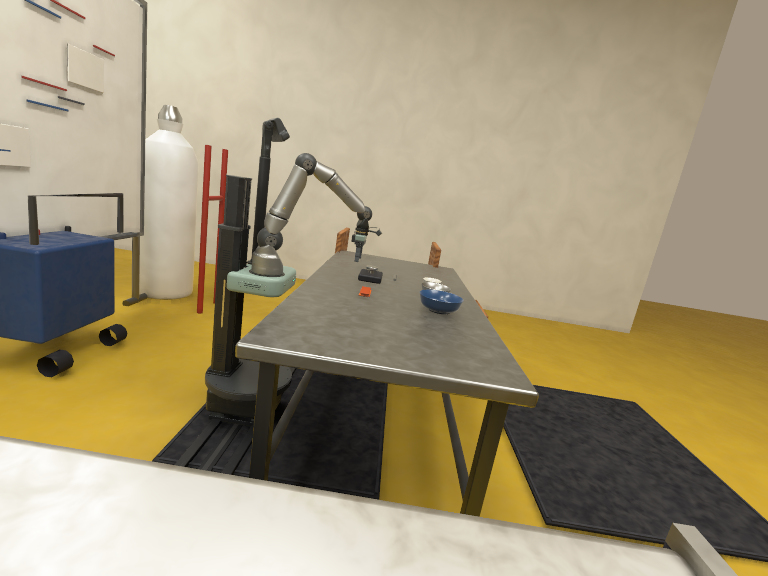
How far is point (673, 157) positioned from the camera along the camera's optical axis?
4474 millimetres

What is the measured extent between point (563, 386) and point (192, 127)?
15.515 feet

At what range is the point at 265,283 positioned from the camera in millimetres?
1791

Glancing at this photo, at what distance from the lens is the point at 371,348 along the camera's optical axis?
1.204 m

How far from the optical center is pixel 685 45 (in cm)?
421.3

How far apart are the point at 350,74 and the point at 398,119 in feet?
2.343

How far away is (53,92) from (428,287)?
7.780 ft

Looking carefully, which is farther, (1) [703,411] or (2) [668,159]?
(2) [668,159]

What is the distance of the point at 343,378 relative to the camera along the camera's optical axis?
2583 millimetres

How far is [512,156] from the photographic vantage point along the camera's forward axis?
4.547 meters

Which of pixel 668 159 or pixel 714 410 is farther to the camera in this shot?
pixel 668 159

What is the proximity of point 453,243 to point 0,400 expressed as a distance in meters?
4.091

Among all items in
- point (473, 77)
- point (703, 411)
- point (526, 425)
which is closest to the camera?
point (526, 425)

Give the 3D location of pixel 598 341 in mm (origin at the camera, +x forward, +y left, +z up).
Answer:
(4407, -2376, -593)

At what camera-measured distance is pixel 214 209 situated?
4.837 m

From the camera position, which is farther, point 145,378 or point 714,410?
point 714,410

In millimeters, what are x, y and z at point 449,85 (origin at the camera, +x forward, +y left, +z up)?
(4403, -725, 2241)

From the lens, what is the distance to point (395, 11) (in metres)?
4.258

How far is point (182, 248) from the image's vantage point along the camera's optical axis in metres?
3.469

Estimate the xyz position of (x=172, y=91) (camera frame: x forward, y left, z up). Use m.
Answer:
(4.544, 2.416, 2.244)

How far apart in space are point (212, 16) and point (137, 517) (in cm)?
531.2

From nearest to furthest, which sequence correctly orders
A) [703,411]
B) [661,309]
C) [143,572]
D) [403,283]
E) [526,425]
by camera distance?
[143,572], [403,283], [526,425], [703,411], [661,309]

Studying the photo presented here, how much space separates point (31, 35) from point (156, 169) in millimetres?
1193
